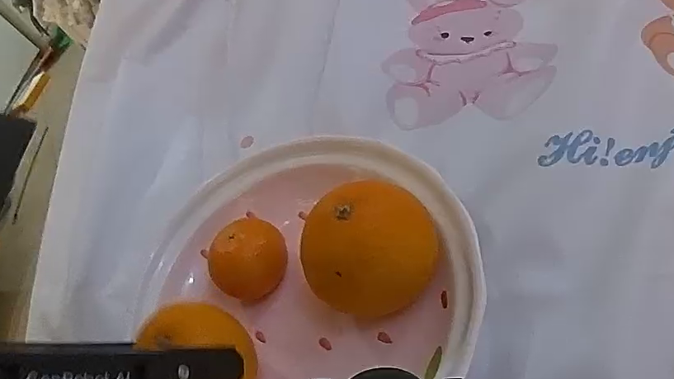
> How far is the large orange at pixel <368, 237> from me, looking through this camera? Round it.
I'd estimate 22 centimetres.
> For a two-finger grasp, how wide is the large orange at pixel <368, 237>? Round it.
I'd estimate 6 centimetres.
